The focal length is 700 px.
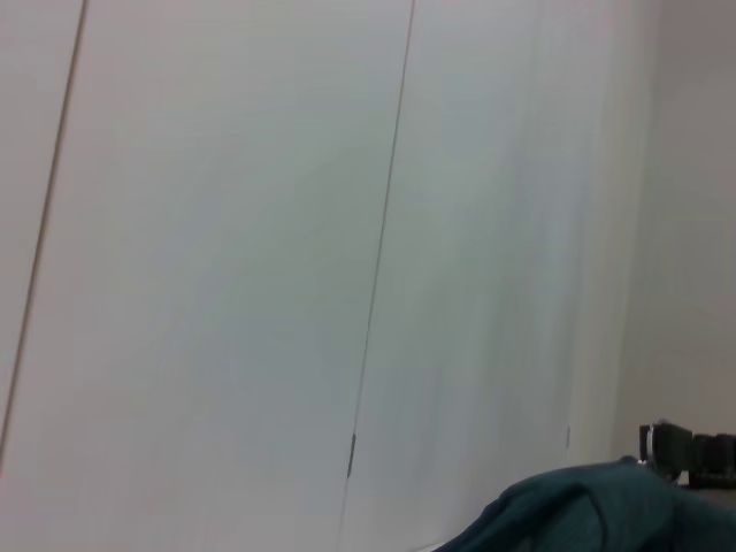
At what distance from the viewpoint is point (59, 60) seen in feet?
1.428

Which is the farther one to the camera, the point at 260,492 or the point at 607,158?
the point at 607,158

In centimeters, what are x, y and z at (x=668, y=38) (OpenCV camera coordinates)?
(72.3, -56.8, 166.3)

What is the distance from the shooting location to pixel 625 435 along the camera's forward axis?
1.568 meters

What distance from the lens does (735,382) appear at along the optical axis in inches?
58.36

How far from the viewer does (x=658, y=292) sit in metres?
1.584

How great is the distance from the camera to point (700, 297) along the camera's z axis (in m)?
1.541

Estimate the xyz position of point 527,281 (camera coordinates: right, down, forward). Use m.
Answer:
(0.259, 0.002, 1.094)

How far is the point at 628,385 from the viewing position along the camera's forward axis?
1.581 metres

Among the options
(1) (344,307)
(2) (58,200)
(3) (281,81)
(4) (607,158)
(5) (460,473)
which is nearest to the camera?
(2) (58,200)

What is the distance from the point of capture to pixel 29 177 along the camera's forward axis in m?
0.426

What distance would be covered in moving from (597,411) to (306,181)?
1052mm

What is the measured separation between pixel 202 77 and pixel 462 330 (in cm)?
51.4

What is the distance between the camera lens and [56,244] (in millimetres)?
445

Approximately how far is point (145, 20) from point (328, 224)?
9.87 inches

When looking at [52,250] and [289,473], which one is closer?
[52,250]

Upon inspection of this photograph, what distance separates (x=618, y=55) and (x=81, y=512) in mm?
1296

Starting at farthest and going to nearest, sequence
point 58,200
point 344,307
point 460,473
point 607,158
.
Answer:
point 607,158 > point 460,473 > point 344,307 > point 58,200

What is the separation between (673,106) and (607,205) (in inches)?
16.08

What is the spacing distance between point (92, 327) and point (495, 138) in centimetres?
64.4

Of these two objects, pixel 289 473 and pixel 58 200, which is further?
pixel 289 473

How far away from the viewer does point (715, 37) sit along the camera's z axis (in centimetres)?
161.3

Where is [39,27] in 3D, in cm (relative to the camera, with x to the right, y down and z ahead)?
(-19.3, -15.2, 42.4)
